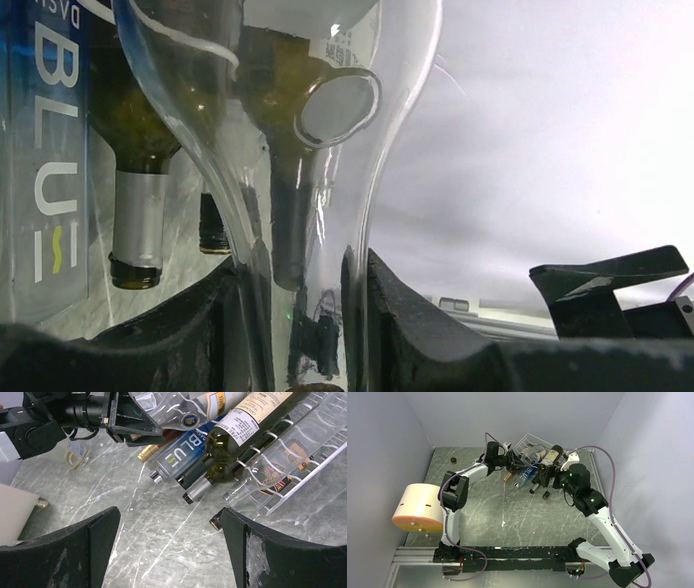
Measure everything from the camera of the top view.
<question>Work out whether the spot at x=418, y=146 or the spot at x=143, y=200 is the more distant one.</question>
<answer>The spot at x=418, y=146.</answer>
<question>What distance separates the spot at x=180, y=259 from the camera? Roughly is fine.</question>
<answer>0.36 m.</answer>
<question>Q: distance between the spot at x=617, y=51 and the spot at x=396, y=351? Roughly is fine.</question>
<answer>0.64 m.</answer>
<question>Quick sanity check: the spot at x=617, y=51 more than 1 m out from the camera?</question>
<answer>No.</answer>
<question>Out of the spot at x=86, y=27 and the spot at x=396, y=351, which is closer in?</question>
<answer>The spot at x=396, y=351.</answer>
<question>Depth of the spot at x=255, y=388 from the viewer? Roughly is fine.</question>
<answer>0.10 m.</answer>
